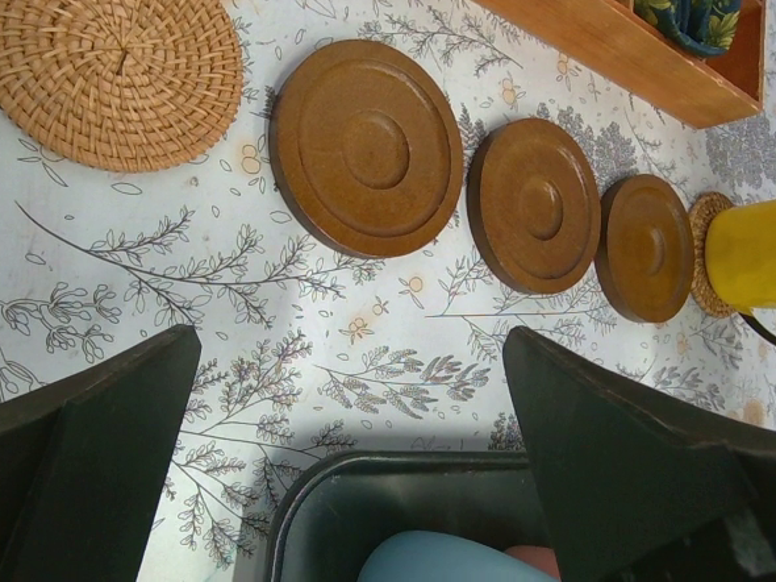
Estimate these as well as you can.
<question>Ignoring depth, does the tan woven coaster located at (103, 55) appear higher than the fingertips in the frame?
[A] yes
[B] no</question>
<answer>[A] yes</answer>
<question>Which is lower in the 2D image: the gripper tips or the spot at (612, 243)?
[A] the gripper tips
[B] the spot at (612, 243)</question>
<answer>[A] the gripper tips</answer>
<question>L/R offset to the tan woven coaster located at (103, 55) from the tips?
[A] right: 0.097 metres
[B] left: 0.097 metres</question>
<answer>[B] left: 0.097 metres</answer>
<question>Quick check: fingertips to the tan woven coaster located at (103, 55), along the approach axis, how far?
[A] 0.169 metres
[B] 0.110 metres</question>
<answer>[B] 0.110 metres</answer>
